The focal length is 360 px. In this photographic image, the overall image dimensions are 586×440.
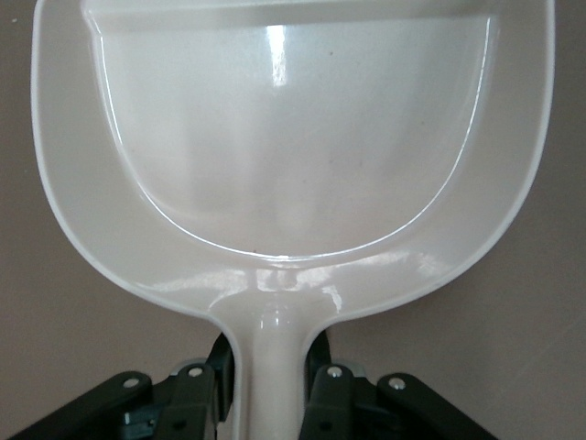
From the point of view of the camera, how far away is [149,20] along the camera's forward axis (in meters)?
0.190

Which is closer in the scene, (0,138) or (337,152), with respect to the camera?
(337,152)

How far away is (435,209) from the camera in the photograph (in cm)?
18.2

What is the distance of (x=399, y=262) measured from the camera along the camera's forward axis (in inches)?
6.53

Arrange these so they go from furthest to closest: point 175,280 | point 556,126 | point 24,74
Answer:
point 24,74
point 556,126
point 175,280

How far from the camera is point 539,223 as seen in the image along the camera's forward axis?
7.36 inches

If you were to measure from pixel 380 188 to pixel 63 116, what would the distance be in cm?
16.3

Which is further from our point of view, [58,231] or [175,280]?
[58,231]

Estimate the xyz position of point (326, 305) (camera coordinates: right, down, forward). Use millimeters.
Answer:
(13, 35, 153)

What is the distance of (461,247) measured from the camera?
154mm

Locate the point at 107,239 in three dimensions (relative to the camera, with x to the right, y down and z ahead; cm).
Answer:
(-8.5, 0.7, 15.9)

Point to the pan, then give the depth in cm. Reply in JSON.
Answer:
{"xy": [293, 137], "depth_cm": 19.0}

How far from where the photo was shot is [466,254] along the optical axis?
0.148m

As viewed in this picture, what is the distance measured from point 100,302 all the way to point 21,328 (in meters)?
0.056

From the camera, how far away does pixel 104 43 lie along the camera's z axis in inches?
7.61

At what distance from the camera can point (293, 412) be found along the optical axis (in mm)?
129

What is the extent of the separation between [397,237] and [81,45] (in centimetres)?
19.6

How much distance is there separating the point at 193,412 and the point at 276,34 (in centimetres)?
17.7
